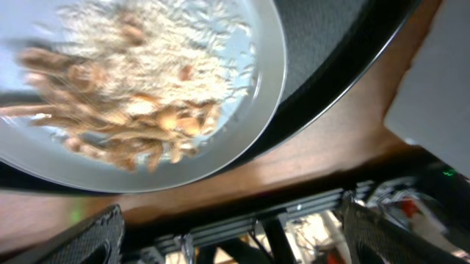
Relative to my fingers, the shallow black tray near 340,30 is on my right.
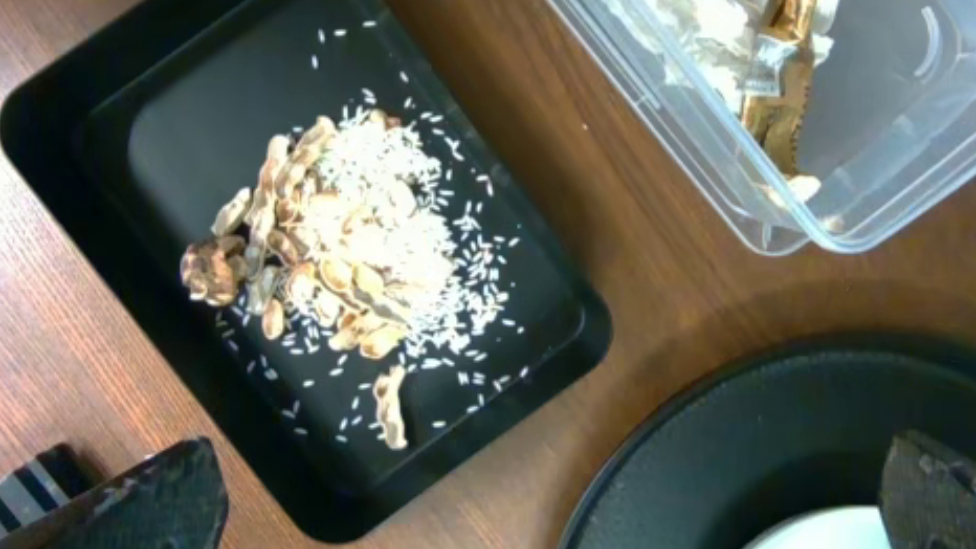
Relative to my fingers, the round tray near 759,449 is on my right.
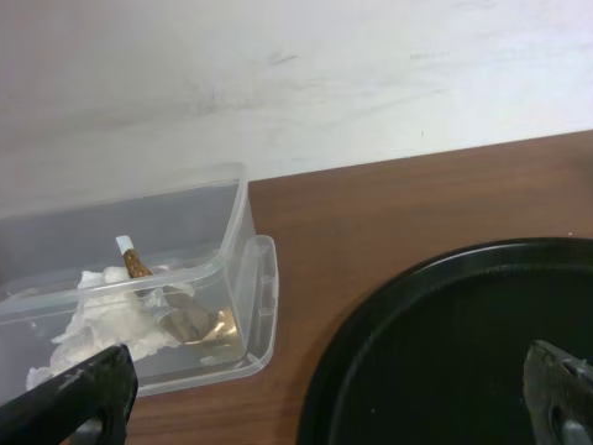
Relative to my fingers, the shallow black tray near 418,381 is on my right.
